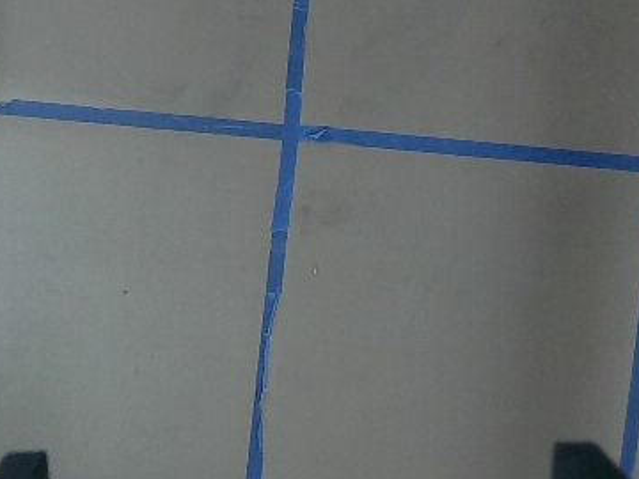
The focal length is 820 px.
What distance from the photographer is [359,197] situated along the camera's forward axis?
51.9 centimetres

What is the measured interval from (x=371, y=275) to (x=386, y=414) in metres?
0.089

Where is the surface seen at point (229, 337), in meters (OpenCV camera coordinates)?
(-0.057, 0.062, 0.521)

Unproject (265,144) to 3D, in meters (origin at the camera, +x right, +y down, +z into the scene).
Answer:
(-0.033, -0.059, 0.508)

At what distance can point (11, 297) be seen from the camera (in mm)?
501

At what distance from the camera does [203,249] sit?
0.512 metres

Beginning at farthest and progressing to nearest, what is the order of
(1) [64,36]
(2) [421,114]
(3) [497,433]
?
(3) [497,433] > (2) [421,114] > (1) [64,36]

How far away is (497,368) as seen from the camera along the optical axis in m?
0.544

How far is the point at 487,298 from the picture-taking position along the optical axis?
538 mm

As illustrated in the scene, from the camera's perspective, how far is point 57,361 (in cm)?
51.0

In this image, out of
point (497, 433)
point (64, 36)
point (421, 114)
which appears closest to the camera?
point (64, 36)

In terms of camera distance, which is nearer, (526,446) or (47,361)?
(47,361)

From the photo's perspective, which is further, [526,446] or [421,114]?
[526,446]

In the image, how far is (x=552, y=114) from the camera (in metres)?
0.526

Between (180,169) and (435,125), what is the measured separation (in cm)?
16.1

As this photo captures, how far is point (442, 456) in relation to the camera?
1.797ft

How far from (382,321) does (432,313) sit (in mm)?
32

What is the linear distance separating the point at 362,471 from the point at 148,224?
8.19 inches

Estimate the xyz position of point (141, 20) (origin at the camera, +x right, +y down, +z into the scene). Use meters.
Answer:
(-0.109, -0.134, 0.488)

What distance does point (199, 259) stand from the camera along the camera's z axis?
513 mm

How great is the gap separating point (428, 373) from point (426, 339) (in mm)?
22

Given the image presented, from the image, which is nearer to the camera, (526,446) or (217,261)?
(217,261)

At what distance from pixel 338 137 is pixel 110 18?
158mm
